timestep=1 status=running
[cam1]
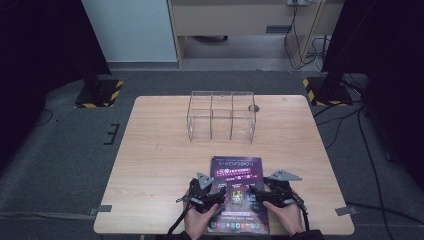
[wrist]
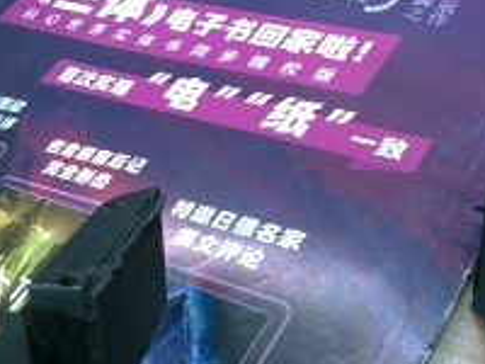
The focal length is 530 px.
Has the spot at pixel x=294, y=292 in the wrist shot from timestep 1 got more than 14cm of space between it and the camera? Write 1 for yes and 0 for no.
0
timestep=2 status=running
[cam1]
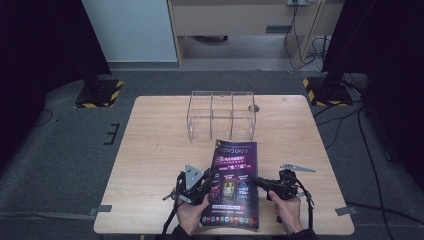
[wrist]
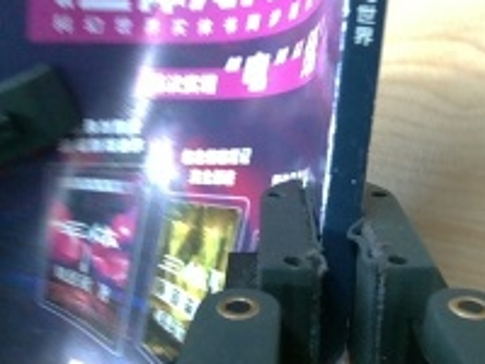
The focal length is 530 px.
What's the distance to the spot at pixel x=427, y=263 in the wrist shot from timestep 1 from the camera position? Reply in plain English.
Approximately 10.1cm.
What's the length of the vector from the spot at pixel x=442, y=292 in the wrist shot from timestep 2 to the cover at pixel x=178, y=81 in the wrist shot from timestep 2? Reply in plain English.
Best guess: 12.2cm.
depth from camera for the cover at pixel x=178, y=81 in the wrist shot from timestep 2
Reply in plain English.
Estimated at 17.3cm.
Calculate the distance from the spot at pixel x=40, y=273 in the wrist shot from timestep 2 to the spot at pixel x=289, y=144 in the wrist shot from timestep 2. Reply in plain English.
11.1cm or so.
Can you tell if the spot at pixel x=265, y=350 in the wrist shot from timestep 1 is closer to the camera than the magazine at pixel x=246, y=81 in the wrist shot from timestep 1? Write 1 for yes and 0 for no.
1
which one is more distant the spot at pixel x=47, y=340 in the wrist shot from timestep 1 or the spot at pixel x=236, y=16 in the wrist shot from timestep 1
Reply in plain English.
The spot at pixel x=236, y=16 in the wrist shot from timestep 1 is the farther one.
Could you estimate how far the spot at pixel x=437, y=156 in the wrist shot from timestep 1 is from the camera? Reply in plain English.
Roughly 11.3cm from the viewpoint.
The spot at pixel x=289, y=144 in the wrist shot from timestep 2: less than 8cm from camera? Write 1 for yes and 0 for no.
0
